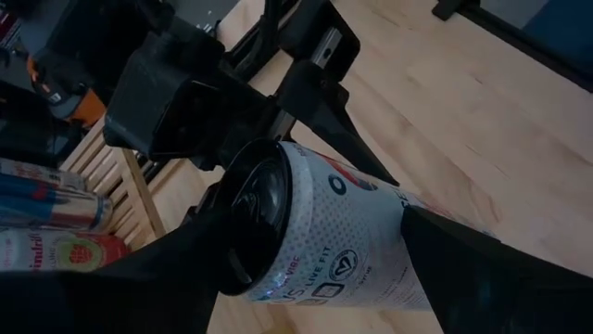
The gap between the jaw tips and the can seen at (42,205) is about 36 centimetres.
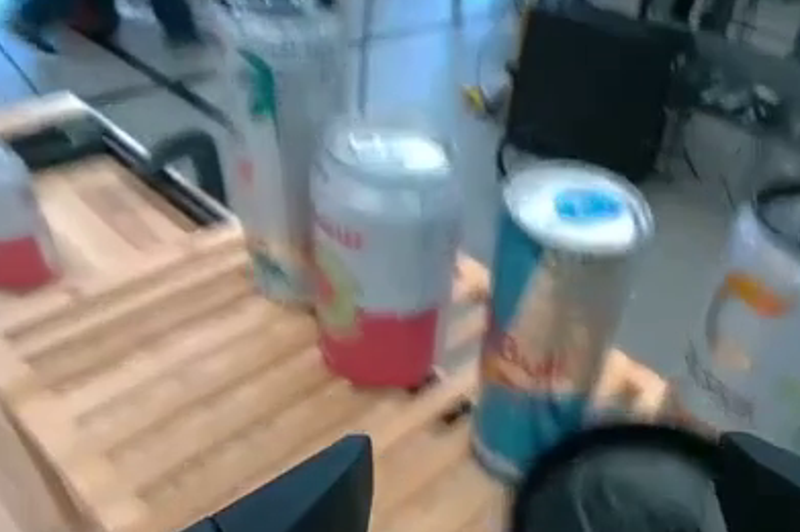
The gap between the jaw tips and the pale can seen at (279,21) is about 25 centimetres.
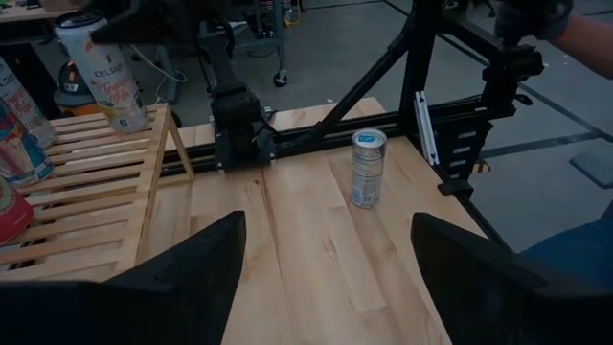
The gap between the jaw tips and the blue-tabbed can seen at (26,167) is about 43 centimetres.
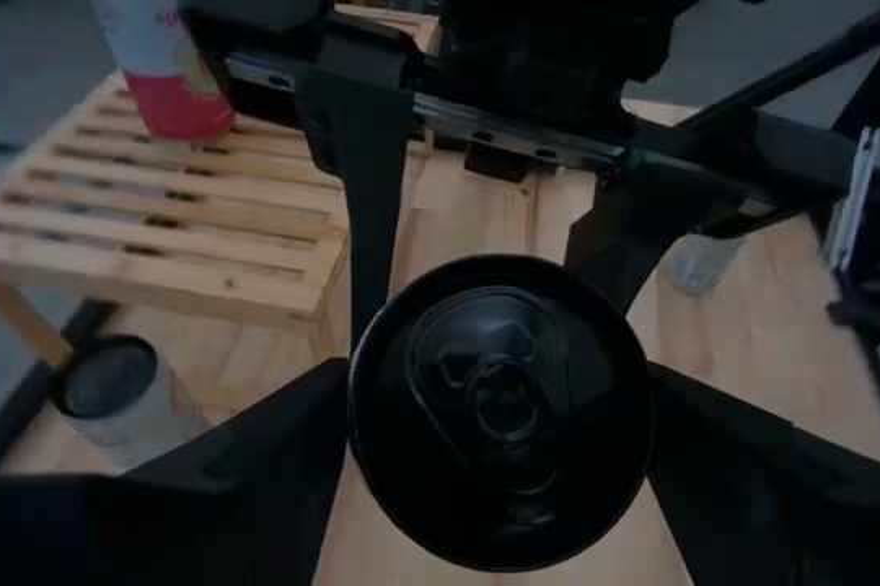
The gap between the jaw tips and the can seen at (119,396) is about 26 centimetres.
